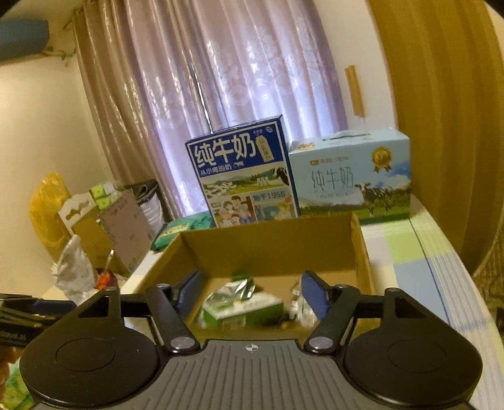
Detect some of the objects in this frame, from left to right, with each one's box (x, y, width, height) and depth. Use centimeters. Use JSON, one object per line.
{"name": "white plastic bag", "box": [52, 235, 45, 70], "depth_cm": 95.5}
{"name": "purple curtain", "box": [74, 0, 272, 218], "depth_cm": 129.8}
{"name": "green package", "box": [95, 196, 17, 15], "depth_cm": 132.6}
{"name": "open cardboard box", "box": [137, 213, 239, 130], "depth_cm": 43.4}
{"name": "white plastic bag", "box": [140, 194, 25, 43], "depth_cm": 153.8}
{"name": "green package", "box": [151, 211, 64, 41], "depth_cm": 66.9}
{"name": "blue milk box", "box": [186, 116, 112, 111], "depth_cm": 53.4}
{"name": "green package", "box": [202, 292, 82, 39], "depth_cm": 33.1}
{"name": "clear plastic wrapper", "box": [204, 278, 51, 32], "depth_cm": 38.3}
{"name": "blue milk box", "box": [289, 128, 122, 96], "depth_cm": 46.3}

